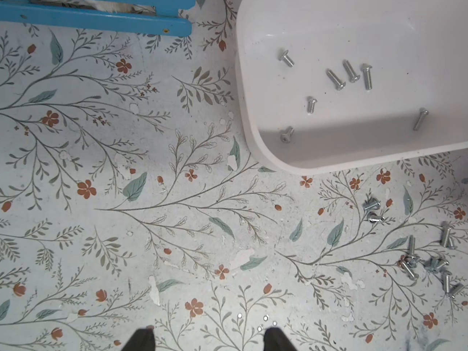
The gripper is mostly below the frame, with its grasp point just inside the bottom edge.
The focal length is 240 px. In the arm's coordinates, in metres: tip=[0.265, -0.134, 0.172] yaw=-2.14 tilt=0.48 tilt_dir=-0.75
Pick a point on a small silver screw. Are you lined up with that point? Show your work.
Small silver screw: at (366, 66)
Spot straight below the gripper: (200, 254)
Gap right in the image ≈ 0.182 m
Gap up in the image ≈ 0.191 m
Image right, in the arm's axes = (cos(yaw), sin(yaw)) = (cos(-2.14), sin(-2.14)) = (-0.539, -0.842)
Image up, in the arm's axes = (-sin(yaw), cos(yaw)) = (0.842, -0.539)
Move = gap right × image right + gap up × image up = 0.182 × (-0.539, -0.842) + 0.191 × (0.842, -0.539) = (0.063, -0.256) m
Target = tip + move = (0.265, -0.134) + (0.063, -0.256) = (0.328, -0.390) m
Distance to move = √(0.063² + (-0.256)²) = 0.264 m
Lined up (within 0.02 m)? 0.264 ≥ 0.02, so no
